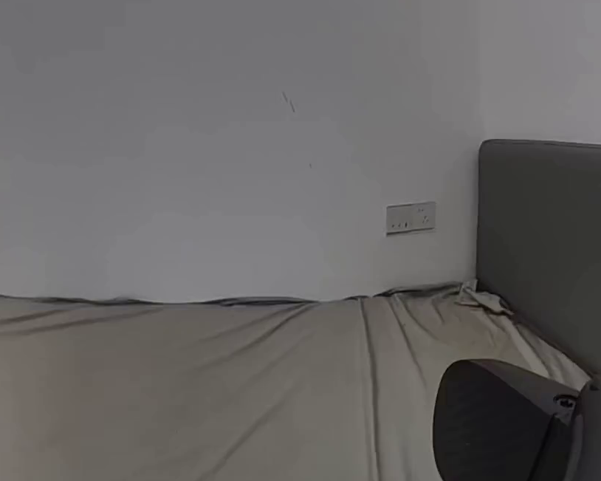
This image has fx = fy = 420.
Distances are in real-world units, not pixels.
Distance (the spot at (17, 9), the spot at (213, 245)):
1.08 meters
camera depth of the spot at (404, 461):
0.70 meters
the spot at (99, 142) depth:
1.21 meters
the spot at (213, 245) z distance from camera:
1.35 meters
depth to the spot at (314, 142):
1.31 meters
depth of the spot at (17, 9):
1.04 meters
